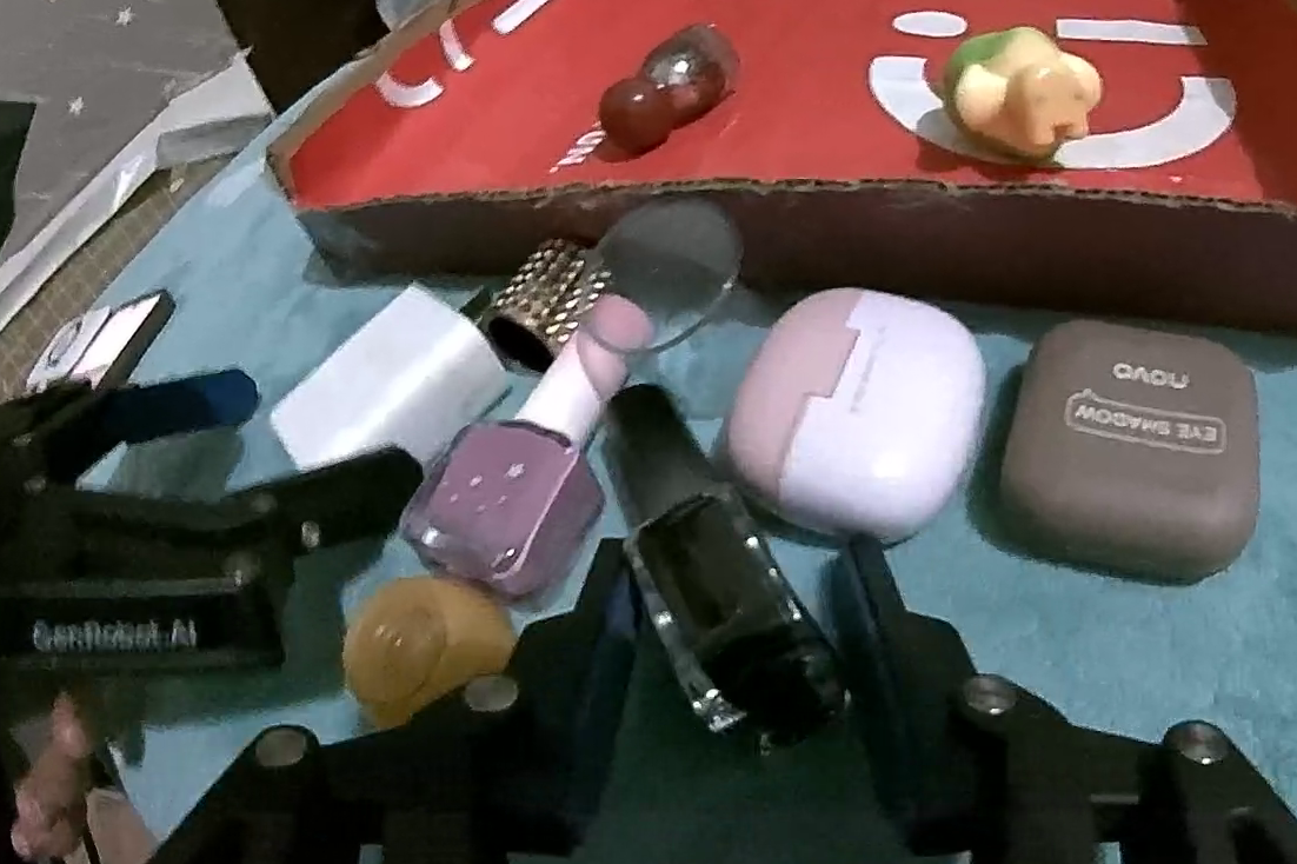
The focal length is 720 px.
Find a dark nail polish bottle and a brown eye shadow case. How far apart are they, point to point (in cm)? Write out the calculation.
Dark nail polish bottle: at (749, 651), depth ≈ 9.7 cm
Brown eye shadow case: at (1129, 465), depth ≈ 10.8 cm
Offset across the image ≈ 6.8 cm
Depth offset = 10.8 − 9.7 = 1.1 cm
Distance = √(offset across the image² + depth offset²) = √(6.8² + 1.1²) = 6.9 cm
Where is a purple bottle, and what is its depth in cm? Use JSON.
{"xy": [507, 507], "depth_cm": 13.5}
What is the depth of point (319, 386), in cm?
17.1
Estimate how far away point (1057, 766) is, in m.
0.06
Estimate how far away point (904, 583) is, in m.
0.12
